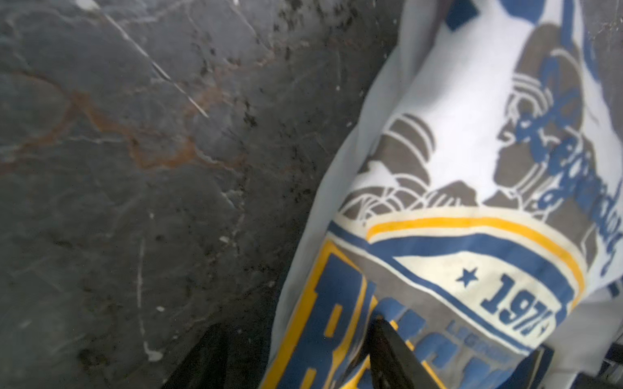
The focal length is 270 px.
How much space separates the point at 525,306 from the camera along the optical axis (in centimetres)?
9.9

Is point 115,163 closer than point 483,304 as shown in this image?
Yes

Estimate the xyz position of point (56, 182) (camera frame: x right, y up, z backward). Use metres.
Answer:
(-0.062, 0.003, -0.063)

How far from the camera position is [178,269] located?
0.267 ft

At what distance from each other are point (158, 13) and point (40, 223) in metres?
0.057

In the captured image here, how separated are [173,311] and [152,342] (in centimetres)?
1.0

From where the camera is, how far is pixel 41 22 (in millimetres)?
57

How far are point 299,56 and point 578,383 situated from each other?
7.21 inches

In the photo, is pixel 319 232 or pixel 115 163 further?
pixel 319 232

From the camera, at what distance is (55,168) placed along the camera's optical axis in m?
0.063

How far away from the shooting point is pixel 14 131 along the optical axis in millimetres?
58

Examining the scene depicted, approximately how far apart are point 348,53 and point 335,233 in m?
0.060

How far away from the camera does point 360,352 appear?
84mm

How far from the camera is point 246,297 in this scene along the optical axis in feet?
0.311

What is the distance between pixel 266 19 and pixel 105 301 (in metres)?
0.089

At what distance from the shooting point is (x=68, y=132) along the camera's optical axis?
6.3 centimetres

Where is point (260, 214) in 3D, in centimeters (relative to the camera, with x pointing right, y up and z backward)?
(-1.7, -0.6, -9.1)

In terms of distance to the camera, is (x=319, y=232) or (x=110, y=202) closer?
(x=110, y=202)

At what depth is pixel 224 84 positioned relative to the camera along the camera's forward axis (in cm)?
7.8

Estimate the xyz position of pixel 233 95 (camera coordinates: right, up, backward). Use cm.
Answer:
(-2.3, 2.8, -8.0)

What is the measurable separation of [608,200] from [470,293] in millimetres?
56
